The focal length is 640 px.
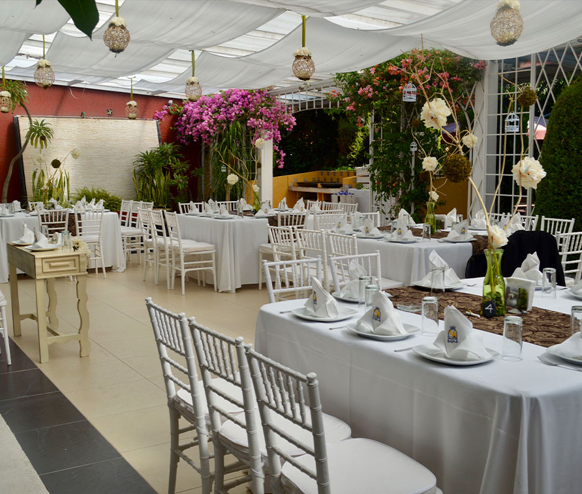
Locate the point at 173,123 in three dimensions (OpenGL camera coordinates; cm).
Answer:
(-267, 283, -1451)

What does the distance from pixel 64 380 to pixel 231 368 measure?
9.56 feet

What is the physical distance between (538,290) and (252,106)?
414 inches

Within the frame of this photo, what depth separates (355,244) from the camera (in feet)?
16.6

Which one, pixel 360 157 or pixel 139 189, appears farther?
pixel 360 157

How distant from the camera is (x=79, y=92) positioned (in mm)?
13281

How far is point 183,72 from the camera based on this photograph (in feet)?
37.5

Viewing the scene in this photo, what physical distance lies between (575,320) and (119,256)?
8.18 m

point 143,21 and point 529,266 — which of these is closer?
point 529,266

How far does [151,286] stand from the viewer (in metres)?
8.47

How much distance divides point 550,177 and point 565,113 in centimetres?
80

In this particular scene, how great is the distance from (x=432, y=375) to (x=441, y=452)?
0.27m

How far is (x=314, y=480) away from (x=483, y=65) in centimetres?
838

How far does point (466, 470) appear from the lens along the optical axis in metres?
2.11

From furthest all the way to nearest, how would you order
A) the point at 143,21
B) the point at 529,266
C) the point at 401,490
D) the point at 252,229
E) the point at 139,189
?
the point at 139,189, the point at 252,229, the point at 143,21, the point at 529,266, the point at 401,490

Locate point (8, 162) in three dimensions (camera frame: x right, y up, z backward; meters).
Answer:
(-5.47, 1.63, -12.30)

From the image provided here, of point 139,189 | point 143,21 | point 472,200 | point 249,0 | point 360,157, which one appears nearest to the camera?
point 249,0

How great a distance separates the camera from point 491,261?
2.88 m

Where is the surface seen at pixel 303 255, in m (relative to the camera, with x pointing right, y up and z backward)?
(0.14, -0.09, -7.08)

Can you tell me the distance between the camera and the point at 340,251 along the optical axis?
570 cm

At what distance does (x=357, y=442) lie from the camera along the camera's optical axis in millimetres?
2348

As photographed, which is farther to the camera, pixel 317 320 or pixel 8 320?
pixel 8 320

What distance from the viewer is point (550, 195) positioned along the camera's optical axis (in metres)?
8.02
